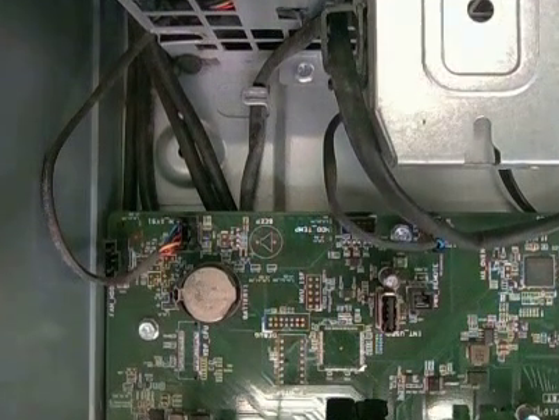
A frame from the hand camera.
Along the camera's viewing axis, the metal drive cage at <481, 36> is 0.122 m out.
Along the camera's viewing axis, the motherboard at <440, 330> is 0.202 m out.
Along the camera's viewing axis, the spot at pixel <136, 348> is 0.212 m out.
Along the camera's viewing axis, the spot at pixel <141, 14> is 0.181 m out.
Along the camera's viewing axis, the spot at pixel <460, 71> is 0.122 m out.
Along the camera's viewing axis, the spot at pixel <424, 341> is 0.202 m out.
